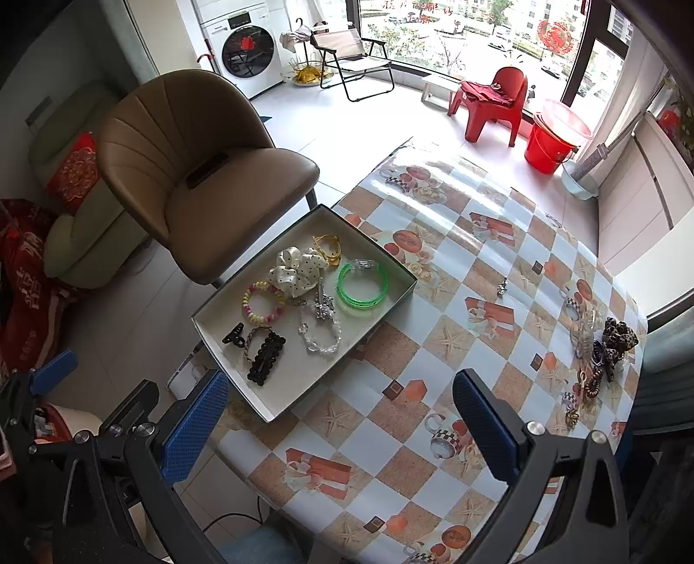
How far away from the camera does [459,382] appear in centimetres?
10.5

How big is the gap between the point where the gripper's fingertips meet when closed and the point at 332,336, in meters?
0.258

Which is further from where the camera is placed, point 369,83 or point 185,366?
point 369,83

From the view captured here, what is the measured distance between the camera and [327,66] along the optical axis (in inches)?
67.69

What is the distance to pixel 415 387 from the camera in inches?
13.85

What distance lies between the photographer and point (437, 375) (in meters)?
0.355

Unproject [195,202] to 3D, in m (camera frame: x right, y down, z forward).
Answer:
(-0.438, -0.283, 0.690)

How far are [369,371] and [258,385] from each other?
0.536 ft

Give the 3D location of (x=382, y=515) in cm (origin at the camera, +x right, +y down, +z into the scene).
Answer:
(5.9, 30.7, 27.7)

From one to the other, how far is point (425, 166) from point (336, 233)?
26.1 cm

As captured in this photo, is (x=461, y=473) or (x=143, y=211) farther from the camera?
(x=143, y=211)

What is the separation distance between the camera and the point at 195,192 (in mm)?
708

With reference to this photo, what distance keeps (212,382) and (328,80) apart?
2542 millimetres

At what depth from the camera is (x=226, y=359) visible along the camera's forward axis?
381mm

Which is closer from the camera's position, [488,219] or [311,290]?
[311,290]

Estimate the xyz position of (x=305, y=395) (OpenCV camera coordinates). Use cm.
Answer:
(-4.8, 13.5, 34.6)

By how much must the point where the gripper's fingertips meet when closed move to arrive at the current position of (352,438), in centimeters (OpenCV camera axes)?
(1.6, 15.9, 20.1)

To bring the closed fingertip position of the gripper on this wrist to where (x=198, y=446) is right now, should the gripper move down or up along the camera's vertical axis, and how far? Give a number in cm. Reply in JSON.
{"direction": "down", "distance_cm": 2.4}

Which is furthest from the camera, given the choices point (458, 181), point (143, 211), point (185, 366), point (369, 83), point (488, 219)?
point (369, 83)

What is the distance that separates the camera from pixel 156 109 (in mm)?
552

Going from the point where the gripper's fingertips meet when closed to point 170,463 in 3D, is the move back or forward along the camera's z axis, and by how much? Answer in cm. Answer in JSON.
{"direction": "back", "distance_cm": 6.7}

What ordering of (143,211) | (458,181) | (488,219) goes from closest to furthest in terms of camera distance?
(488,219) < (458,181) < (143,211)

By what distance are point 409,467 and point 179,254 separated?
717mm

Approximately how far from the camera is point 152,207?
625mm

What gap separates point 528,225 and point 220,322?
60.8cm

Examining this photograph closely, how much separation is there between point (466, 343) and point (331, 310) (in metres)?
0.213

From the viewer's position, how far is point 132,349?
39.40 inches
